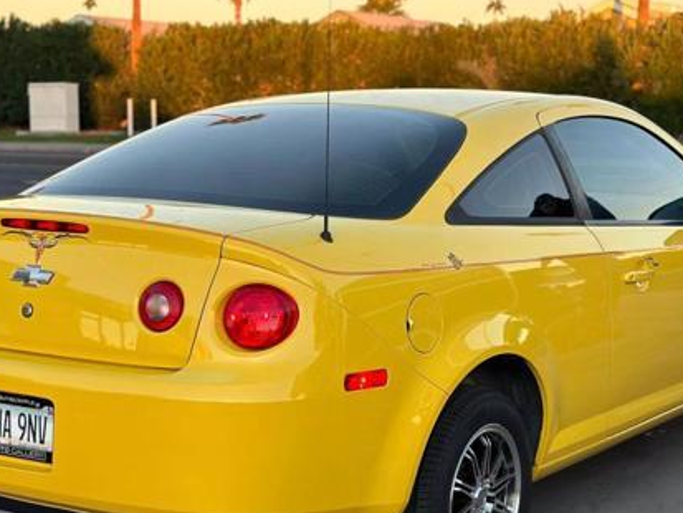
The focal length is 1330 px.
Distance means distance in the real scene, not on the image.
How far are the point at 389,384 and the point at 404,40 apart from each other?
33.5 m

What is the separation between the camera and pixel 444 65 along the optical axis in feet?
119

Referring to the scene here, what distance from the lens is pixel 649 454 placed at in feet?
19.1

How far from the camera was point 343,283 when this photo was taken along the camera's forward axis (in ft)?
11.7

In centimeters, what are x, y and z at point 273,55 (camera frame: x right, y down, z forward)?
(-194, -574, 3808)

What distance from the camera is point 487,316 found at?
403 cm

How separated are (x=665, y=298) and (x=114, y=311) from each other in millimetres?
2361

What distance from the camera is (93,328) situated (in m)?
3.60

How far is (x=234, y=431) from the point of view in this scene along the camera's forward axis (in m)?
3.41

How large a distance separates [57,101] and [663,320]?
35.3 metres

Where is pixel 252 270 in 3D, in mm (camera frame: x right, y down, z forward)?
(-236, 37, 3505)

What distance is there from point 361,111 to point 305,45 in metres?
33.5

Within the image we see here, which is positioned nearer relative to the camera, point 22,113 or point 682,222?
point 682,222

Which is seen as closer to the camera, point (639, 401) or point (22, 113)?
point (639, 401)

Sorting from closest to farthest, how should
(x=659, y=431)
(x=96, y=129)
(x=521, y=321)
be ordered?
(x=521, y=321) → (x=659, y=431) → (x=96, y=129)

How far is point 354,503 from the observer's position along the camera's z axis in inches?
143

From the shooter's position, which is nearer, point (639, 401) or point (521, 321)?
point (521, 321)

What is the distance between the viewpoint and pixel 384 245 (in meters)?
3.79

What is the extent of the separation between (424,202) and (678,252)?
155 cm

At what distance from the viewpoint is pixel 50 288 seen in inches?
145

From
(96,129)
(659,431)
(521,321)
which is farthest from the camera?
(96,129)

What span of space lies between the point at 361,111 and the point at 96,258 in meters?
1.45

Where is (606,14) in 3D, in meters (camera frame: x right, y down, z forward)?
(7.06, -6.46, 35.54)
